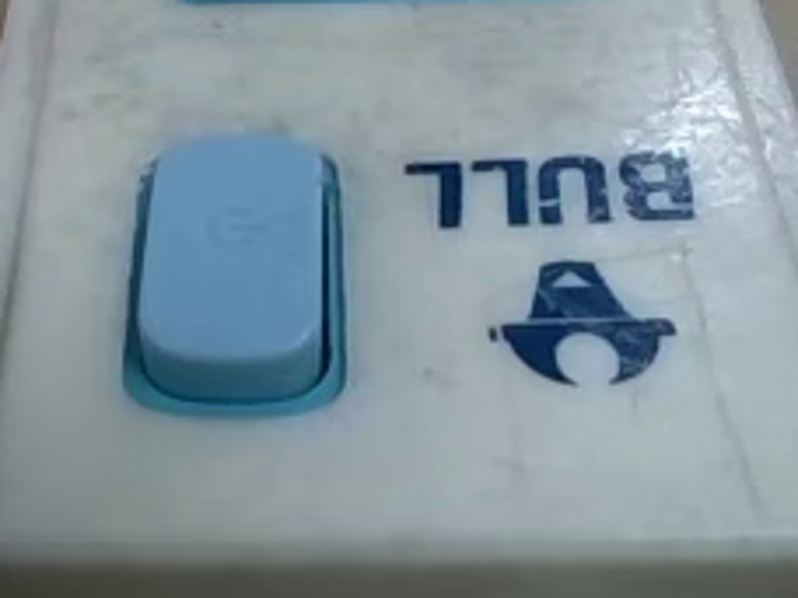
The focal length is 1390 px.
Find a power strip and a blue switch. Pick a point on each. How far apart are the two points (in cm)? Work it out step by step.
Power strip: pixel (421, 410), depth ≈ 7.6 cm
Blue switch: pixel (232, 330), depth ≈ 7.7 cm
Difference in the image plane ≈ 1.1 cm
Depth difference = 7.7 - 7.6 = 0.1 cm
Distance = sqrt(difference in the image plane^2 + depth difference^2) = sqrt(1.1^2 + 0.1^2) = 1.1 cm
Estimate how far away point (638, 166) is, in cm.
8.8
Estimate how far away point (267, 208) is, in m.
0.083
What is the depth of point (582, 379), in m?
0.077
